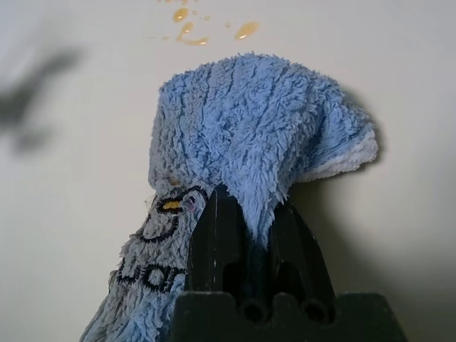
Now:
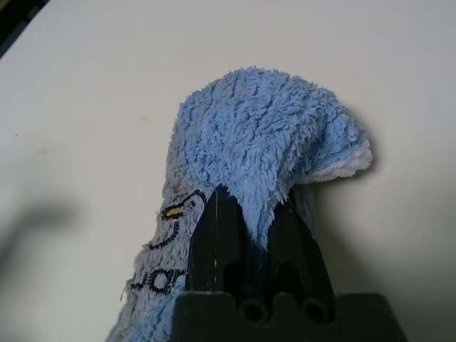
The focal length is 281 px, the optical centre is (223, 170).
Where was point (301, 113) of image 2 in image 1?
moved
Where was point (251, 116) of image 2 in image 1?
moved
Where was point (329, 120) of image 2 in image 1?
moved
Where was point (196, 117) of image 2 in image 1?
moved
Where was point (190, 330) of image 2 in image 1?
on the gripper
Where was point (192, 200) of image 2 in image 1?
moved
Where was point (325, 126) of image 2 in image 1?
moved
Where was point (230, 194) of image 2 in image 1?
on the gripper
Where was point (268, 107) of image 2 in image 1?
moved
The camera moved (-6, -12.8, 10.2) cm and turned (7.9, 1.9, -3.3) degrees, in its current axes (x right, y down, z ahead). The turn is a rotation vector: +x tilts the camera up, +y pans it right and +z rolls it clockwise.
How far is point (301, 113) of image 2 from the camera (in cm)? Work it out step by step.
Match in image 1: it moved, so can't triangulate
Depth ≈ 10.4 cm
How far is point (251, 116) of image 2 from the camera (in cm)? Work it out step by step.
Match in image 1: it moved, so can't triangulate
Depth ≈ 10.6 cm
